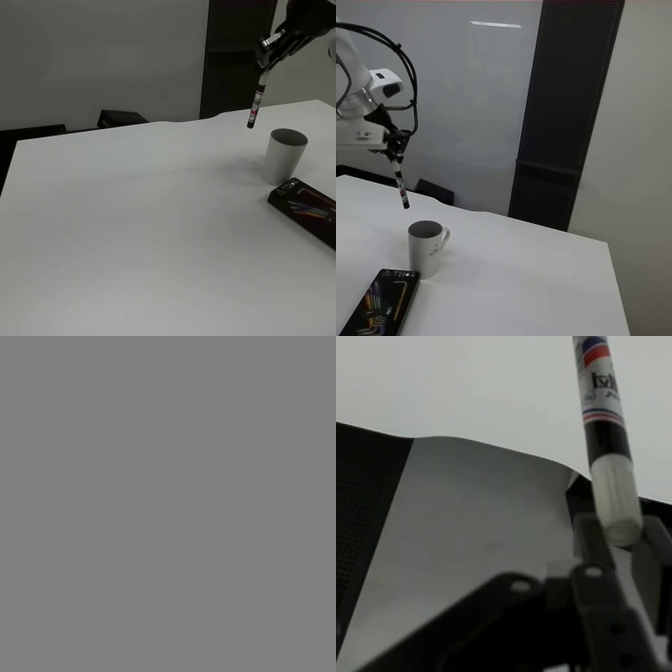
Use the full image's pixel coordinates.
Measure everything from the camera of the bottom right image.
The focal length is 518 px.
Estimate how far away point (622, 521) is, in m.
0.160
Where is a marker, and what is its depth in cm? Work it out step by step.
Position in the image: (602, 390)
Endpoints: (583, 423), (623, 417)
Apparent size = √((623 - 583)² + (423 - 417)²) = 40 px
Real size ≈ 1.4 cm
Distance from the camera = focal length · real size / apparent size = 518 · 1.4 / 40 = 18.1 cm
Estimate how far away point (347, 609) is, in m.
0.798
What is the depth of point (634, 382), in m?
0.492
